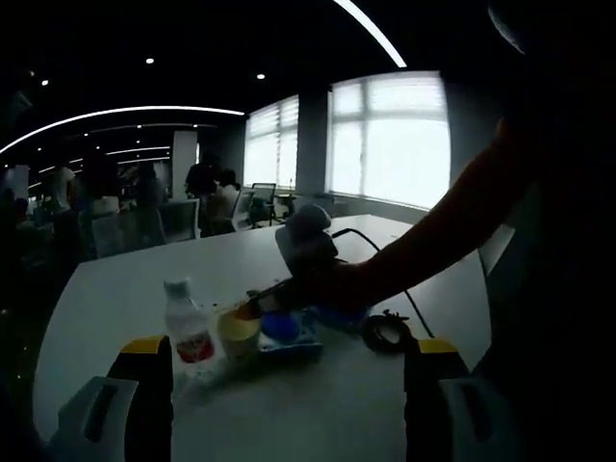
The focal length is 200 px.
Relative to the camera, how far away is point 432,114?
5.150 ft

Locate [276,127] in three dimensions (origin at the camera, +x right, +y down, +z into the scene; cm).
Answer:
(-41.8, -222.9, 347.8)

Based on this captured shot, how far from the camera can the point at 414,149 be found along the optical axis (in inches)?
73.87

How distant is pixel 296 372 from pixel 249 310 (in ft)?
0.45

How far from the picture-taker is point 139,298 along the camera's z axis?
41.5 cm

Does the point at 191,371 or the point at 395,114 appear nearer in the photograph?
the point at 191,371

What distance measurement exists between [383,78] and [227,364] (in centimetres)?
308.4

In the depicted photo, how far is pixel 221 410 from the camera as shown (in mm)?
197

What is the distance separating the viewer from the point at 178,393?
0.21 meters

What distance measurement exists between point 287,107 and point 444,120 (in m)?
2.72

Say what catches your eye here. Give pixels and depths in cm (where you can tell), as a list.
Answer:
- bottle [188, 327]: 20.4 cm
- cup [238, 335]: 25.4 cm
- black cable [385, 332]
- blue packet [289, 332]: 36.0 cm

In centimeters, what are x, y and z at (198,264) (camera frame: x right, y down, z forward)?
(-34.9, 7.5, 65.4)

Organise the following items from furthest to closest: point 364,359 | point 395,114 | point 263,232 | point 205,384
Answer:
1. point 395,114
2. point 263,232
3. point 364,359
4. point 205,384

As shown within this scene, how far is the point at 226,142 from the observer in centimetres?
465.3

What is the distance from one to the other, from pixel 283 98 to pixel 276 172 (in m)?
1.52

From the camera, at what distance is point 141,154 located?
3.92m

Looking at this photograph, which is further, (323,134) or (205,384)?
(323,134)

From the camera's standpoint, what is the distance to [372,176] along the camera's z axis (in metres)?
2.38
